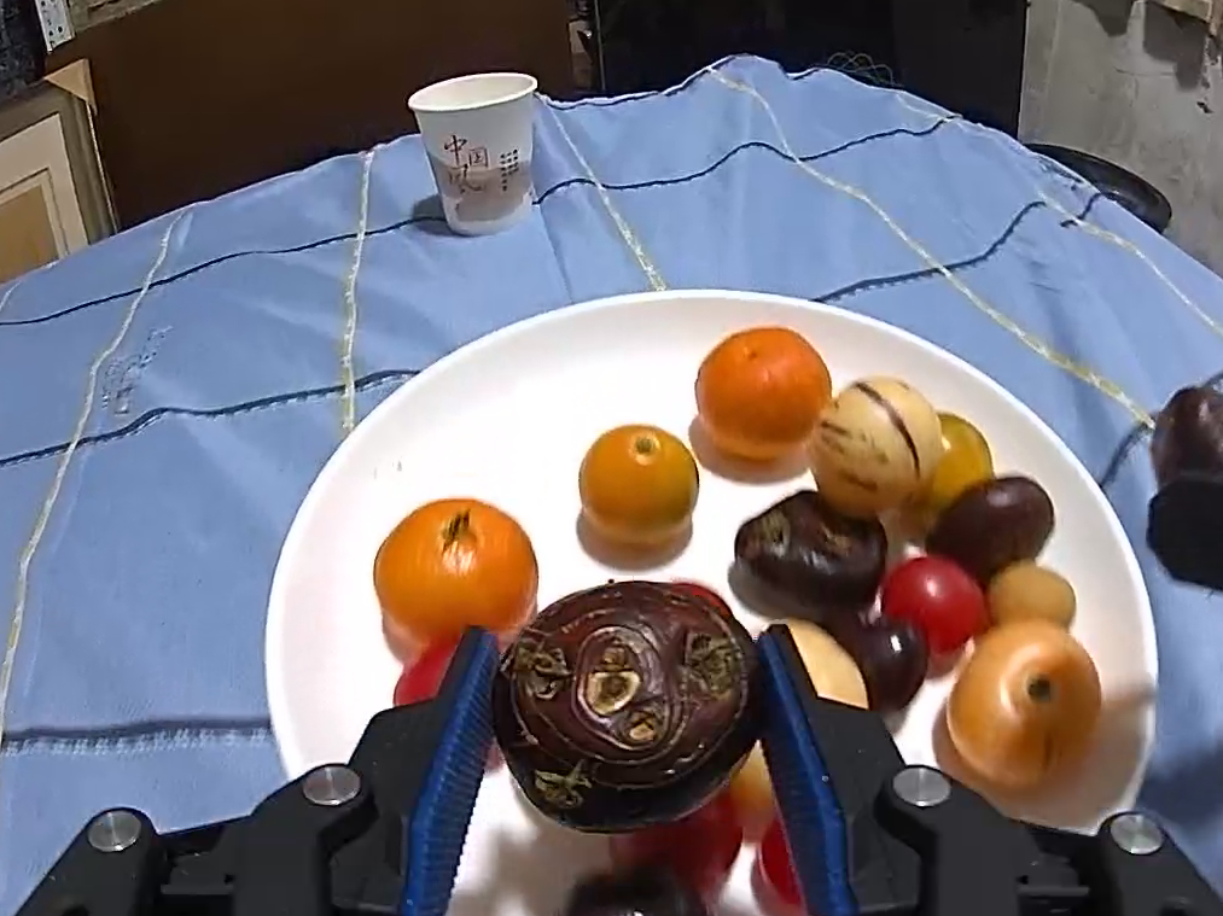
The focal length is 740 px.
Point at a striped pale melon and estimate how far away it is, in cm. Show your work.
Position in the image: (874, 445)
Edge pixels: (851, 514), (906, 383)
Span in pixels = √((906 − 851)² + (514 − 383)²) = 142 px
True span ≈ 4.0 cm
Depth = focal length × true span ÷ span in pixels = 740 × 4.0 ÷ 142 = 20.8 cm
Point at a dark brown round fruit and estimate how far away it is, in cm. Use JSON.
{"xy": [629, 706], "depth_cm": 10.1}
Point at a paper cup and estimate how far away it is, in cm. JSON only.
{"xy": [476, 150], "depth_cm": 37.5}
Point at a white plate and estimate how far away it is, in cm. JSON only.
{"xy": [440, 442], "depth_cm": 25.2}
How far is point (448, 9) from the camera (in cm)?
103.5
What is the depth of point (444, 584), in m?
0.186
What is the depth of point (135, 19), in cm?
84.9
